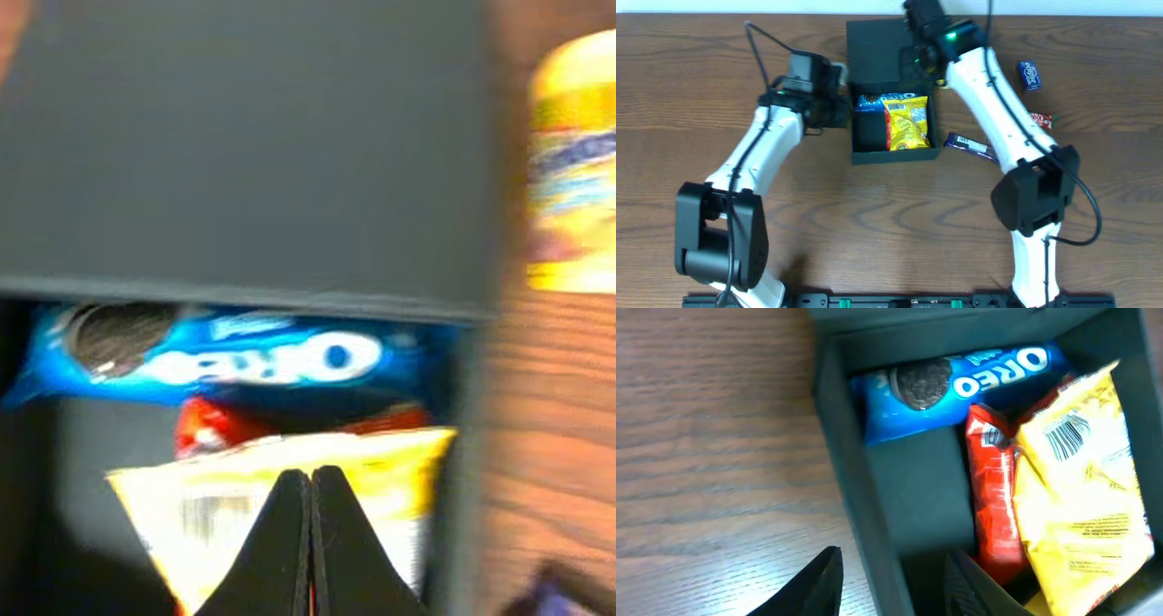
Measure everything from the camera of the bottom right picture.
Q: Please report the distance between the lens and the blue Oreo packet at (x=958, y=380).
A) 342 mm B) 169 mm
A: B) 169 mm
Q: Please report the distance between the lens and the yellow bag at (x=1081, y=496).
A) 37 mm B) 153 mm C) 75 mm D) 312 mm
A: B) 153 mm
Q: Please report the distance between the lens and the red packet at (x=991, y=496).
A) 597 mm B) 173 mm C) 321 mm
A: B) 173 mm
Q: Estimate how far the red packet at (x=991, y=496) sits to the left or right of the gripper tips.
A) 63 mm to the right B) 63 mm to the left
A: A) 63 mm to the right
